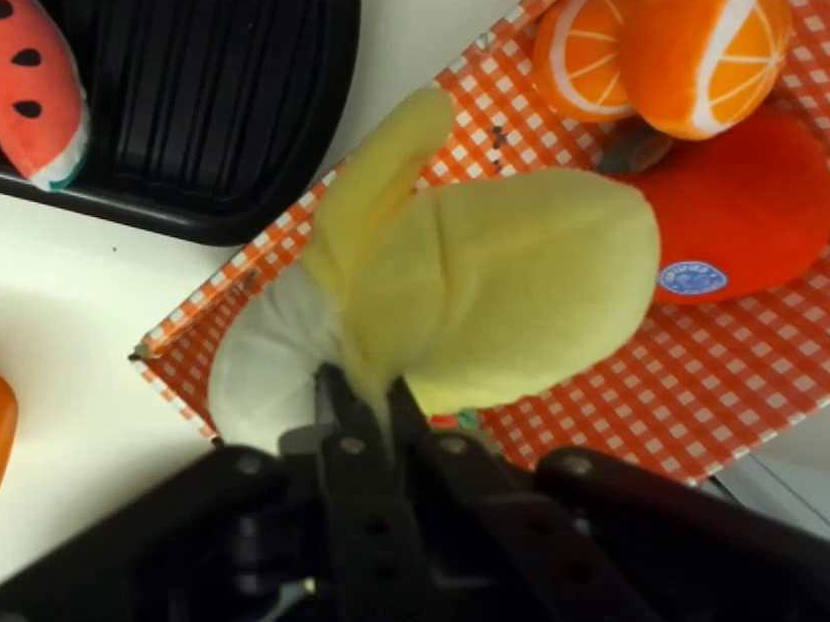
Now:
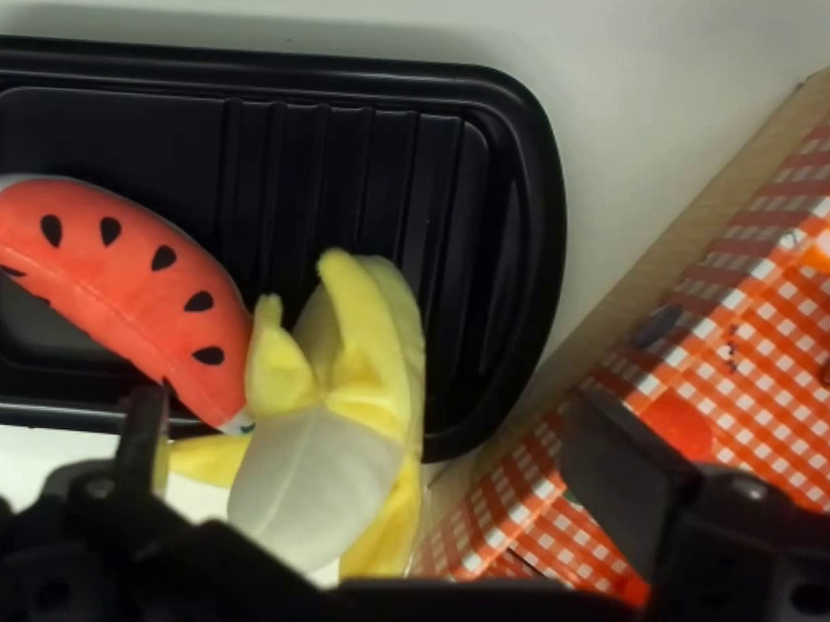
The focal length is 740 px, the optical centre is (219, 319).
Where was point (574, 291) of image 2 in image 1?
[370, 99]
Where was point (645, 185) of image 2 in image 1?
[448, 14]
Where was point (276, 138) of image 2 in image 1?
out of view
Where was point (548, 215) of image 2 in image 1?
[344, 18]
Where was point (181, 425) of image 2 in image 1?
out of view
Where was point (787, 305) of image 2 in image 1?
[549, 146]
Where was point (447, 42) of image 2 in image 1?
out of view
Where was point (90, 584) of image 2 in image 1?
on the gripper
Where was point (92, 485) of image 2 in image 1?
on the gripper
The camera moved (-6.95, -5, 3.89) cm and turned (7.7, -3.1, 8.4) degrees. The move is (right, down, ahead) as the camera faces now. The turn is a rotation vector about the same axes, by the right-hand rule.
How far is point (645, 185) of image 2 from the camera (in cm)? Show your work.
In image 1: (448, 14)
Lens distortion: small
With the camera's turn undone = (448, 14) rotated by (-7.7, 3.1, -8.4) degrees = (442, 89)
Disparity in x = 442 - 645 = -203 px
Pixels from centre = 442 - 219 = 223 px
Depth = (focal length * move right - pixels from centre * move ahead) / disparity = (740 * (-6.95) - 223 * 3.89) / (-203) = (-5143 - 867.47) / (-203) = -6010.47 / (-203) = 29.6 cm
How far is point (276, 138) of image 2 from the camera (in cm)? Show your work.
In image 1: out of view, so can't triangulate
Depth: about 30.1 cm
